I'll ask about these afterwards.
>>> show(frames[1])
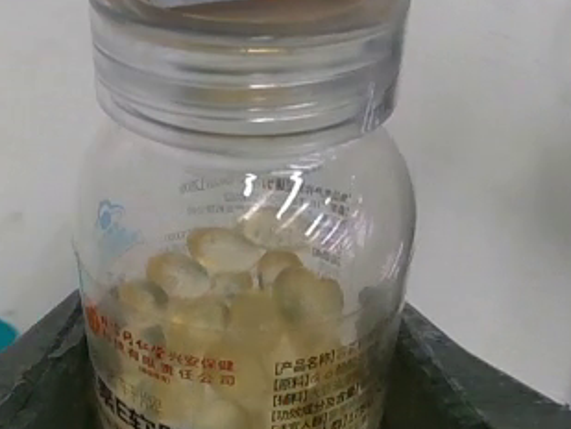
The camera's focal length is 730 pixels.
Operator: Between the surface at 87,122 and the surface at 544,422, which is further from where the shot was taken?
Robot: The surface at 87,122
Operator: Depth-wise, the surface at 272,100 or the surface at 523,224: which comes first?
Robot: The surface at 272,100
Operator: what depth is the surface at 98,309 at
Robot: ~100 mm
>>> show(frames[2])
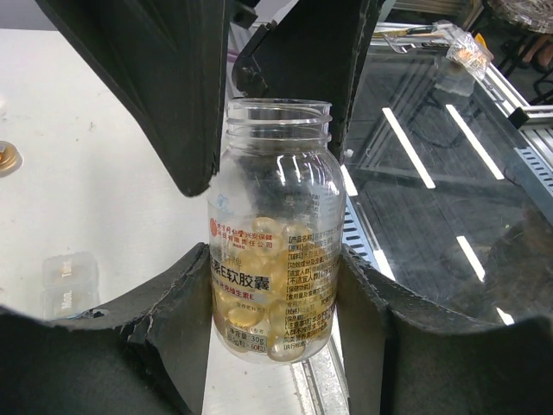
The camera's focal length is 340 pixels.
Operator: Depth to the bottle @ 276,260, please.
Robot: ~108 mm
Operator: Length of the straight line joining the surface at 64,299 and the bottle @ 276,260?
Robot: ~250 mm
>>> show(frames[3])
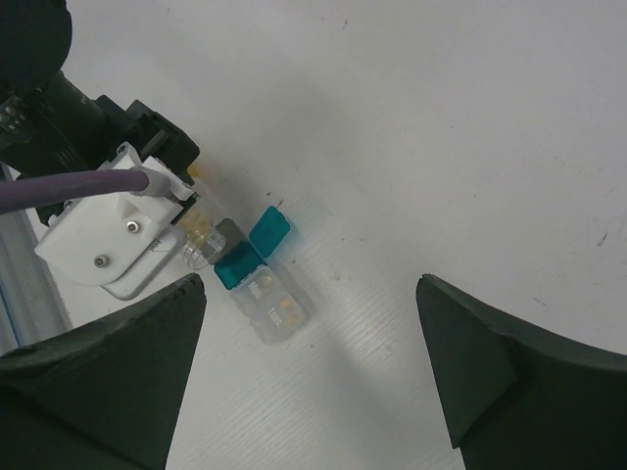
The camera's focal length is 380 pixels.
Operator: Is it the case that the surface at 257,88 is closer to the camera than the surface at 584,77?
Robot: No
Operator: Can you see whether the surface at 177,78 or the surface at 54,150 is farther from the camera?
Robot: The surface at 177,78
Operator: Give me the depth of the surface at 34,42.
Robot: ~127 mm
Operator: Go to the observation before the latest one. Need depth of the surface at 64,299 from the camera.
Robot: ~276 mm
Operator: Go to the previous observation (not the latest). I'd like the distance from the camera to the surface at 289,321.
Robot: ~116 mm
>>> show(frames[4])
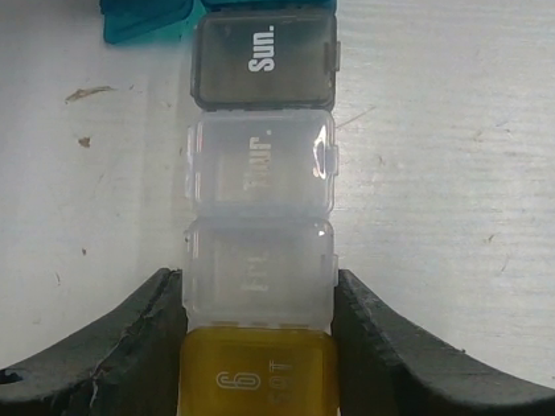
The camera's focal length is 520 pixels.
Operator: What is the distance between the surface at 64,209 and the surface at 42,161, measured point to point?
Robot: ~18 mm
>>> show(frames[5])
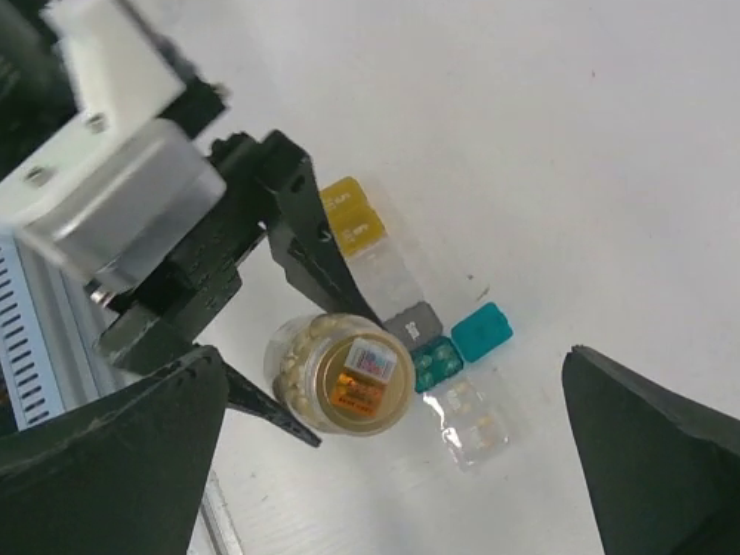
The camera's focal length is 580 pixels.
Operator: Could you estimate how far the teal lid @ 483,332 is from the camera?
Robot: ~387 mm
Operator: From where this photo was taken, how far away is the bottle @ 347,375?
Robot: ~207 mm
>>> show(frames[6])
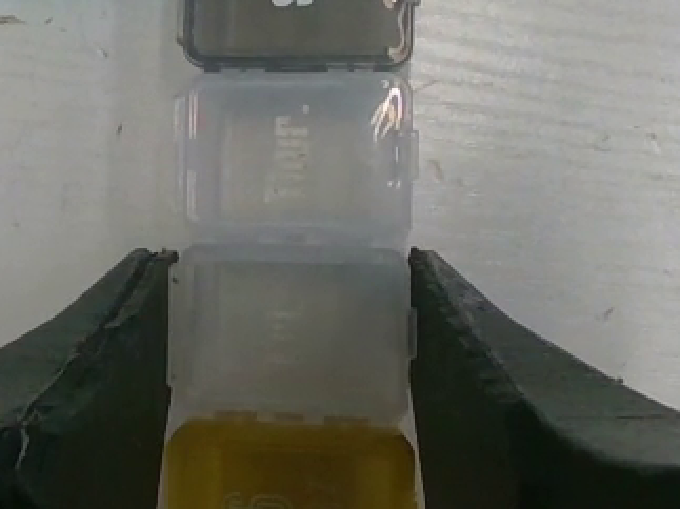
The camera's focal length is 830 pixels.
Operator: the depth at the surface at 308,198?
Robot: ~136 mm
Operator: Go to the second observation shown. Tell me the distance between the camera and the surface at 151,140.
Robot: ~97 mm
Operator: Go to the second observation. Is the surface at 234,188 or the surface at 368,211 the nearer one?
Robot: The surface at 234,188
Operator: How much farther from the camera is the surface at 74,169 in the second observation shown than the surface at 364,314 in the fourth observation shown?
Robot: 262 mm
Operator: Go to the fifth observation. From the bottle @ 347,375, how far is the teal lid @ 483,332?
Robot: ~200 mm
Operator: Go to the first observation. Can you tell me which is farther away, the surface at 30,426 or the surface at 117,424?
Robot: The surface at 117,424
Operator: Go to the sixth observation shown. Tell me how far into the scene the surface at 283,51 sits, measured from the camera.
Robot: ~132 mm
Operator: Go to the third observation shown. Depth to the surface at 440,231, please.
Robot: ~317 mm
